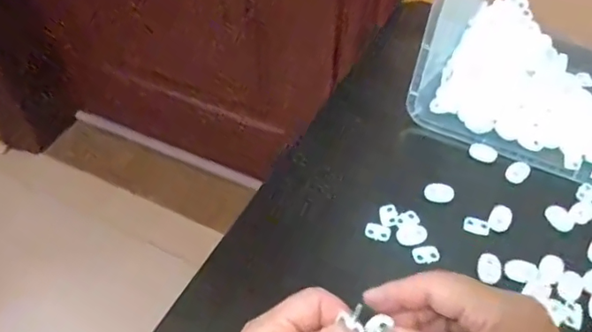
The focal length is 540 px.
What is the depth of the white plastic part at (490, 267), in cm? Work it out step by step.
Opposite edges: (489, 253), (489, 284)
Actual size ~ 2.2 cm
Size in the image = 284 - 253 = 31 px
Distance = focal length * actual size / size in the image = 540 * 2.2 / 31 = 38.3 cm
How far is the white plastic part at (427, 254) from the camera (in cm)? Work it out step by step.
Opposite edges: (411, 254), (440, 254)
Actual size ~ 2.1 cm
Size in the image = 440 - 411 = 29 px
Distance = focal length * actual size / size in the image = 540 * 2.1 / 29 = 39.1 cm
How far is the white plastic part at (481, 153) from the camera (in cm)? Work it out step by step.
Opposite edges: (469, 148), (497, 157)
Actual size ~ 2.5 cm
Size in the image = sqrt((497 - 469)**2 + (157 - 148)**2) = 29 px
Distance = focal length * actual size / size in the image = 540 * 2.5 / 29 = 46.6 cm
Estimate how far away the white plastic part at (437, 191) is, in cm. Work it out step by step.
Opposite edges: (423, 193), (454, 193)
Actual size ~ 2.5 cm
Size in the image = 454 - 423 = 31 px
Distance = focal length * actual size / size in the image = 540 * 2.5 / 31 = 43.5 cm
